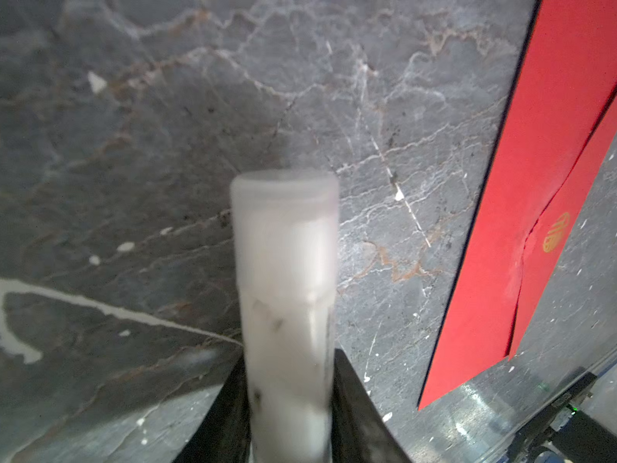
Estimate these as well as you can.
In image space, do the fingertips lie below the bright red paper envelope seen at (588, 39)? yes
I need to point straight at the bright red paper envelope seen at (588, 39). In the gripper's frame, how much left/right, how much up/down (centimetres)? right: 12.9 cm / up: 10.2 cm
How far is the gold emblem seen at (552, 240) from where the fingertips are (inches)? 7.3 in
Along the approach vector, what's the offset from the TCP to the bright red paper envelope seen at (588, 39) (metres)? 0.067 m
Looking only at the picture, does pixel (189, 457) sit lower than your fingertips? yes
